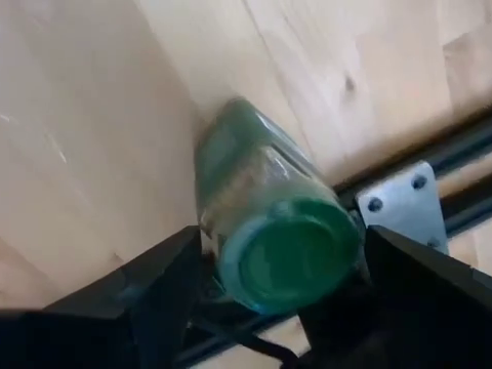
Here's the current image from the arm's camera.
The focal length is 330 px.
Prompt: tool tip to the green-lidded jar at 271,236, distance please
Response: 0.014 m.

